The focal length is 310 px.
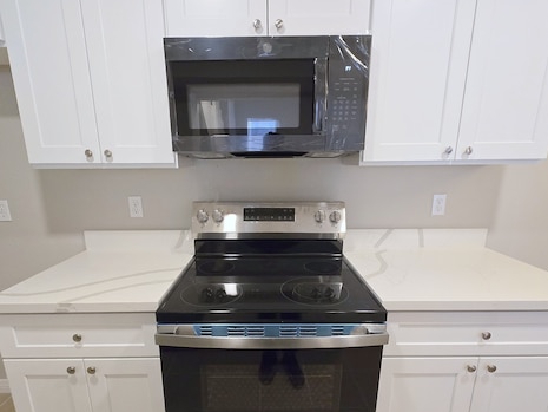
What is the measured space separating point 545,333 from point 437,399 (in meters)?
0.46

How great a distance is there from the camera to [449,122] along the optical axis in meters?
1.36

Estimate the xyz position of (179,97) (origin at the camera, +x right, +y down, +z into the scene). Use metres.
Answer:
(-0.36, -0.41, 1.23)

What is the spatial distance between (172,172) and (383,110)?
1051 mm

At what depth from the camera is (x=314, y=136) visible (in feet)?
4.15

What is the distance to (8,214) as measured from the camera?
5.55ft

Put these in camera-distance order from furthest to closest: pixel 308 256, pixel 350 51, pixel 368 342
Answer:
pixel 308 256 > pixel 350 51 > pixel 368 342

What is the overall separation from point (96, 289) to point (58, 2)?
1.10 metres

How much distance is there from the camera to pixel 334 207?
1575 mm

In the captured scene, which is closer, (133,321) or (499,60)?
(133,321)

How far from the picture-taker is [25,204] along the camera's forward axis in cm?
169

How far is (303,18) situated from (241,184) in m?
0.77

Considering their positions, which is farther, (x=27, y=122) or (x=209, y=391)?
(x=27, y=122)

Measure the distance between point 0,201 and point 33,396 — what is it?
1088 mm

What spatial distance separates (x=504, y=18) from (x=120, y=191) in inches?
72.6

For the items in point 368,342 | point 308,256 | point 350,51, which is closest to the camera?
point 368,342

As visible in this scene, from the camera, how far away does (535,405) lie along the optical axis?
1.20 meters

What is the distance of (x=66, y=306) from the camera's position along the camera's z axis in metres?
1.07

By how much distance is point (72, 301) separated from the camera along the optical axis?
42.7 inches

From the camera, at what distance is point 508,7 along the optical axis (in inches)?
50.6

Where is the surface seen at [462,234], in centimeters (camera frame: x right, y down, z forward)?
(101, 16, 172)

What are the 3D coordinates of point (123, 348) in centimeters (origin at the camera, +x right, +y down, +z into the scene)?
(-57, 54, 111)
